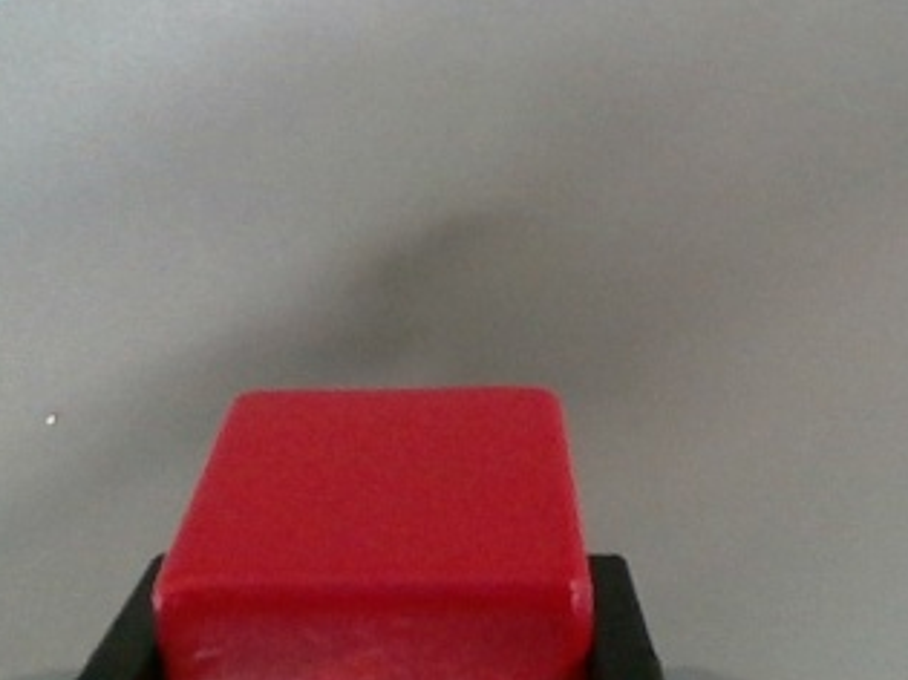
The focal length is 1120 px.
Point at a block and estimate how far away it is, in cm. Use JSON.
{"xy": [373, 595], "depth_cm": 12.6}
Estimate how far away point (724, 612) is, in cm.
33.5
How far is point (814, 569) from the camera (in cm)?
33.6
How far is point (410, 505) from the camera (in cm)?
13.9
